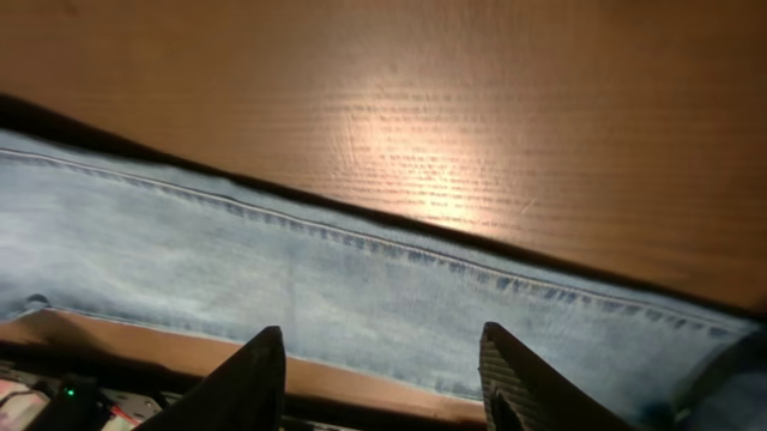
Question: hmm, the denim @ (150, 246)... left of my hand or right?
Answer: left

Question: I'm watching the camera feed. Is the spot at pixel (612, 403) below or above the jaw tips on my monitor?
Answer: below

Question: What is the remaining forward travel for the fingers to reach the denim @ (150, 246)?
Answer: about 17.5 centimeters

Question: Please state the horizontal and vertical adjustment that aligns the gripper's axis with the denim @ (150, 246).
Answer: left 17.0 centimeters, down 6.8 centimeters

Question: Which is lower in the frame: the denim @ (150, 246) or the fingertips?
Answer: the fingertips

